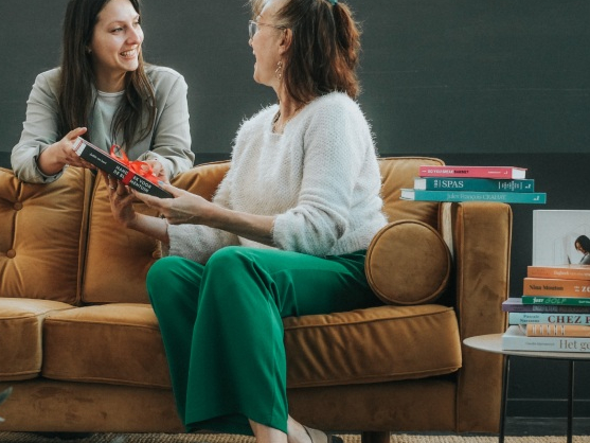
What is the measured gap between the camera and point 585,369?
10.3 ft

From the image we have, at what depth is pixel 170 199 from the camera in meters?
2.03

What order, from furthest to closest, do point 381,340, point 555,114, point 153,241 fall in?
point 555,114
point 153,241
point 381,340

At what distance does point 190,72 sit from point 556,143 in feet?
4.22

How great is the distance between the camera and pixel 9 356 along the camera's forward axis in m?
2.10

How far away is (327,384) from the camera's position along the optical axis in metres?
2.02

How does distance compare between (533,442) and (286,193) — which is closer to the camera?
(286,193)

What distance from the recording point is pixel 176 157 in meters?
2.68

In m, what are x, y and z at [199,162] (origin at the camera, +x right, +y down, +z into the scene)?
(-0.33, -0.20, 3.34)

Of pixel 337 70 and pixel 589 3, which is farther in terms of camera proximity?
pixel 589 3

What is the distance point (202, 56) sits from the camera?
3461mm

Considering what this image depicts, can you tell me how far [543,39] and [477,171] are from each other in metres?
1.34

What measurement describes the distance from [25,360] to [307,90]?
85 cm

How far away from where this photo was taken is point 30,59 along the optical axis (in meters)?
3.49

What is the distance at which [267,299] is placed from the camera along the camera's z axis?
6.26 ft

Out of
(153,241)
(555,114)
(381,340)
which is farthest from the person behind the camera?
(555,114)

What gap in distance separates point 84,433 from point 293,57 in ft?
3.98

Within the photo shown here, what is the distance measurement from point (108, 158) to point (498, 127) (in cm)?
169

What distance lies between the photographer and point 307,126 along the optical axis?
2.11 metres

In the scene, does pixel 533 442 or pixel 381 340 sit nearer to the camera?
pixel 381 340

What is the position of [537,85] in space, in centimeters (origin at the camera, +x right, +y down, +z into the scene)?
(82, -46, 335)

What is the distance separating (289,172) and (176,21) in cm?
152

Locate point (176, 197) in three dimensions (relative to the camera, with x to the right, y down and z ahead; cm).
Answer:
(-25, -5, 204)
